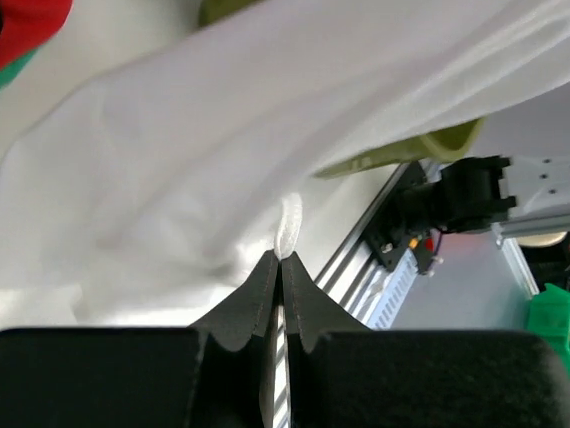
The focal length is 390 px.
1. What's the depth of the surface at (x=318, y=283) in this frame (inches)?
approximately 17.1 inches
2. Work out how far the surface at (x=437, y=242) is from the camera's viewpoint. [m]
approximately 0.628 meters
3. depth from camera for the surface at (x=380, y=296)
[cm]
approximately 50.2 centimeters
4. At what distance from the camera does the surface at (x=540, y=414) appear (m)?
approximately 0.030 meters
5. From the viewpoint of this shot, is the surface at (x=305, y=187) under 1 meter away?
yes
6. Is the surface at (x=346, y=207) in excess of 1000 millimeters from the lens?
no
